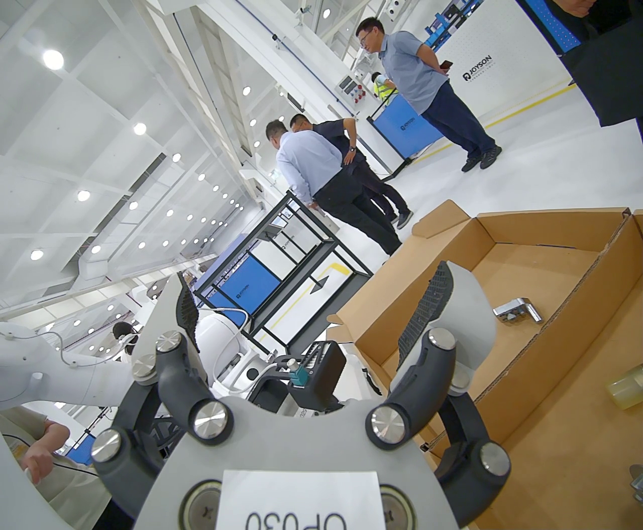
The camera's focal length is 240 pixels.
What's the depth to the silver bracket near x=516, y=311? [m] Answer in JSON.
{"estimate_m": 0.29}
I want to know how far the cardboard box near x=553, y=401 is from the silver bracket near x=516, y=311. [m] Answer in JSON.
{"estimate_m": 0.11}
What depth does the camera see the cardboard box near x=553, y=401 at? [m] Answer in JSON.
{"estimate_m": 0.22}
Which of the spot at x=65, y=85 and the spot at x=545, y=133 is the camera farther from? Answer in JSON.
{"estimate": "spot at x=65, y=85"}
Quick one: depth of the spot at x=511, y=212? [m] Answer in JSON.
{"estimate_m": 0.35}
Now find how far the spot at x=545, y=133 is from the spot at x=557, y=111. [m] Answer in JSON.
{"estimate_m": 0.32}
